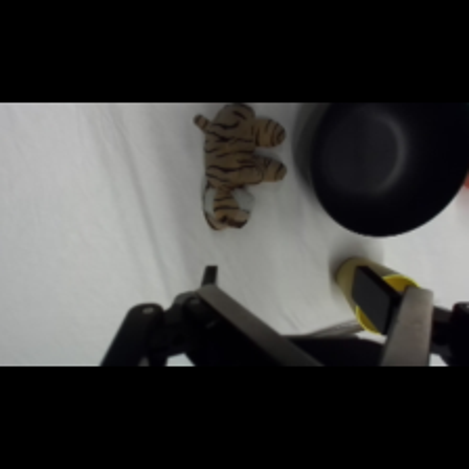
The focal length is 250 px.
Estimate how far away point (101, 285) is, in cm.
36.1
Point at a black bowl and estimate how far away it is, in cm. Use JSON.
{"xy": [382, 168], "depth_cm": 32.7}
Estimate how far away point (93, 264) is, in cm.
35.1
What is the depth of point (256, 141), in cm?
29.6
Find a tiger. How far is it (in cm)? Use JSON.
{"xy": [239, 162], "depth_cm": 26.0}
